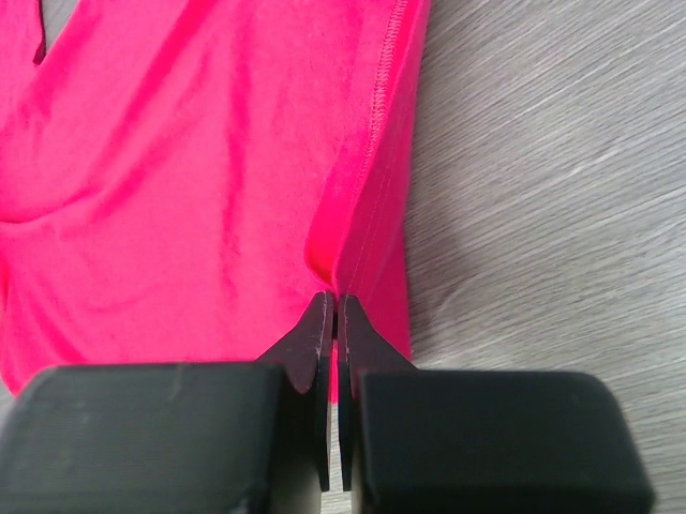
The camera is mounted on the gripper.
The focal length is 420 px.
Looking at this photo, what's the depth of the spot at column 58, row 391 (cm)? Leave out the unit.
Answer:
3
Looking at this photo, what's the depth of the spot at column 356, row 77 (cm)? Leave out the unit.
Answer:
26
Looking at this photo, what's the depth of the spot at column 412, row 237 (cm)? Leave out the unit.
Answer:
24
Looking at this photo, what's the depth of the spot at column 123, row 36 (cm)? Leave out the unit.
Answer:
37
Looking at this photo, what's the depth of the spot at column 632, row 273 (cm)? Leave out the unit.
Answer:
19
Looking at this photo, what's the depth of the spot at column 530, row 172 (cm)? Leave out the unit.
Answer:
21
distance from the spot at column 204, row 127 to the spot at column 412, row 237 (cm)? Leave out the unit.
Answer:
19
